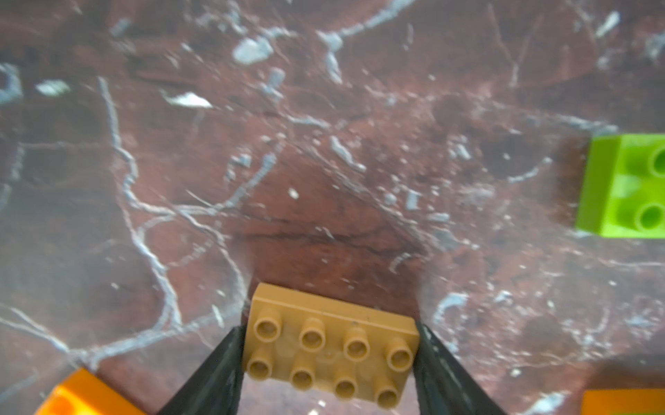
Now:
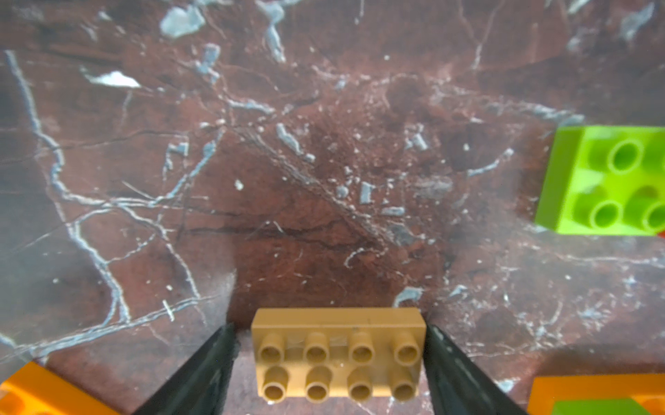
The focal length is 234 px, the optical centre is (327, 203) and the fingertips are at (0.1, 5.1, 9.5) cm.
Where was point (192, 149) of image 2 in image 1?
[253, 161]
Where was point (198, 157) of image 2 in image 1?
[257, 167]
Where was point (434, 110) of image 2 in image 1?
[476, 123]
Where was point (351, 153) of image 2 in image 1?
[399, 163]
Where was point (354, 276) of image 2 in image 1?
[400, 282]
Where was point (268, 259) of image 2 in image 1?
[317, 265]
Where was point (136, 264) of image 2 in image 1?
[192, 269]
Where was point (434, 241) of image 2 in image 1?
[478, 246]
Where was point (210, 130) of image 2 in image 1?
[270, 144]
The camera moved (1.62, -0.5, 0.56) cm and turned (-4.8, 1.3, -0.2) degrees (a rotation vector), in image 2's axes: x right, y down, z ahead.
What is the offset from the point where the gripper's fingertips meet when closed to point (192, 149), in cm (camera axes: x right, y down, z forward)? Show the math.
Same point in image 1: (253, 161)
Lens distortion: small
Corrected for the turn = (253, 161) rotated by (4.8, -1.3, 0.2) degrees = (246, 140)
Shift in x = 246 - 192 = 54 px
Pixels from centre = 246 - 327 = -81 px
Depth = (focal length · move right - pixels from centre · move ahead) / shift = (234 · 1.62 - (-81) · 0.56) / 54 = (379.08 - (-45.36)) / 54 = 424.44 / 54 = 7.9 cm
Right of the camera = (x - centre x) · depth / focal length = (192 - 327) · 7.9 / 234 = -4.6 cm
Down from the camera = (y - centre y) · depth / focal length = (149 - 203) · 7.9 / 234 = -1.8 cm
Offset = (right, down, depth) - fingertips = (-4.6, -1.8, 7.9) - (0.1, 5.1, 9.5) = (-4.7, -6.9, -1.6) cm
If I closed now, would that point be between the fingertips? no
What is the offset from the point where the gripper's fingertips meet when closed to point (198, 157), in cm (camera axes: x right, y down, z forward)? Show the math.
Same point in image 1: (257, 167)
Lens distortion: small
Corrected for the turn = (257, 167) rotated by (4.8, -1.3, 0.2) degrees = (250, 146)
Shift in x = 250 - 198 = 52 px
Pixels from centre = 250 - 327 = -77 px
Depth = (focal length · move right - pixels from centre · move ahead) / shift = (234 · 1.62 - (-77) · 0.56) / 52 = (379.08 - (-43.12)) / 52 = 422.2 / 52 = 8.1 cm
Right of the camera = (x - centre x) · depth / focal length = (198 - 327) · 8.1 / 234 = -4.5 cm
Down from the camera = (y - centre y) · depth / focal length = (157 - 203) · 8.1 / 234 = -1.6 cm
Offset = (right, down, depth) - fingertips = (-4.5, -1.6, 8.1) - (0.1, 5.1, 9.5) = (-4.6, -6.7, -1.4) cm
If I closed now, would that point be between the fingertips? no
